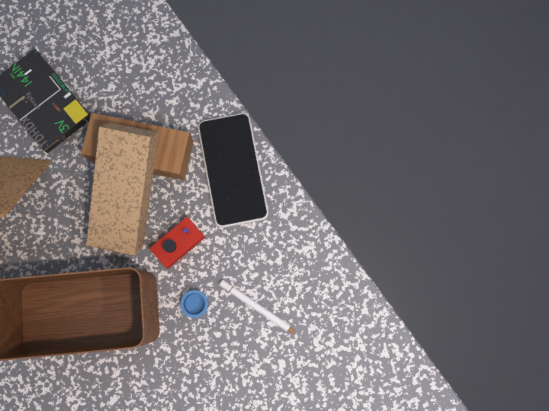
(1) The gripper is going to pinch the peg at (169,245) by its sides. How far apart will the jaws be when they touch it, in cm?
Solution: 1.6 cm
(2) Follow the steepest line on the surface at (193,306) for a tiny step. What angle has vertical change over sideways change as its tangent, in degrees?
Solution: 0°
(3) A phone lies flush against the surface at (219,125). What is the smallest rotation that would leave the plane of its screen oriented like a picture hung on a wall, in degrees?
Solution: 90°
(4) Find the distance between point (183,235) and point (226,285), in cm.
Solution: 8.2 cm
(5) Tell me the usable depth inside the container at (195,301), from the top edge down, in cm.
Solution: 1.4 cm
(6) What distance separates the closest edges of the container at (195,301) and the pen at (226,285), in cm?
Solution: 2.1 cm
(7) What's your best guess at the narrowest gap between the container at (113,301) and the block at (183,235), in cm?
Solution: 1.9 cm
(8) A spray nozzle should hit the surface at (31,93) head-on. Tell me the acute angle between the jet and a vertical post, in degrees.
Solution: 0°
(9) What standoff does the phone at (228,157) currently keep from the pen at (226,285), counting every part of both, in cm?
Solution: 6.7 cm
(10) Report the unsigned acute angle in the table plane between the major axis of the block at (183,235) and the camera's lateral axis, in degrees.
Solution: 41°
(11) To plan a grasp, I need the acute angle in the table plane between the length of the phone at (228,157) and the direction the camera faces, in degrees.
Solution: 11°
